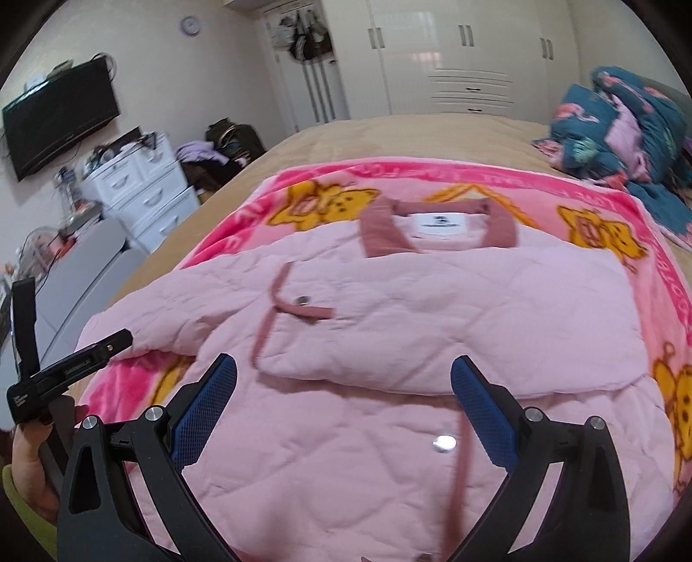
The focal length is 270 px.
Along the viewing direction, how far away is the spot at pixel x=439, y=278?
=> 0.253m
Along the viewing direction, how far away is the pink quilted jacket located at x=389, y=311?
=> 0.239m
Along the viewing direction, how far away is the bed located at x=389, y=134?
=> 0.974m
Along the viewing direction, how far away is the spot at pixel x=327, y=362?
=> 0.214m
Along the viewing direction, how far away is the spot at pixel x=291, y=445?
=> 0.188m
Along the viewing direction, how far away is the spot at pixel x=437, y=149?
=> 0.762m
